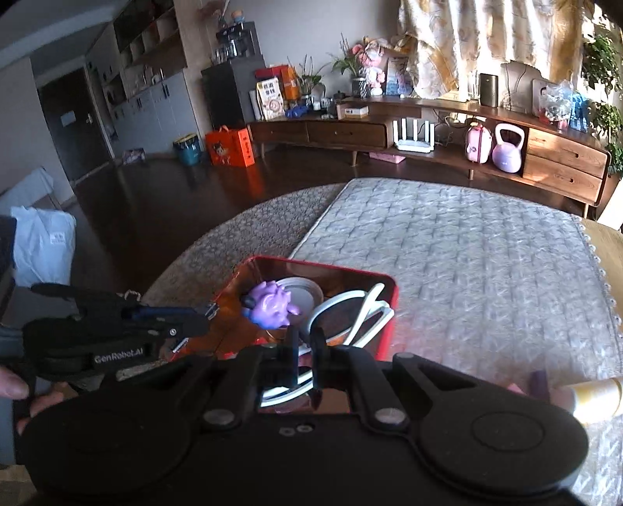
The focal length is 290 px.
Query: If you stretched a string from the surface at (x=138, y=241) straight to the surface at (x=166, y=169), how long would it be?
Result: 1.49 metres.
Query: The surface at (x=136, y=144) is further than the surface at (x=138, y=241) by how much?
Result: 1.75 metres.
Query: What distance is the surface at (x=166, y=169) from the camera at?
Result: 2.79 metres.
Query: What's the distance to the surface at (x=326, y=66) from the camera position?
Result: 1.77 metres.
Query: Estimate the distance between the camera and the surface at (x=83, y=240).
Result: 1.94 metres.
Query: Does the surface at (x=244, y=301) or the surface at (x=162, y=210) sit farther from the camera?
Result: The surface at (x=162, y=210).
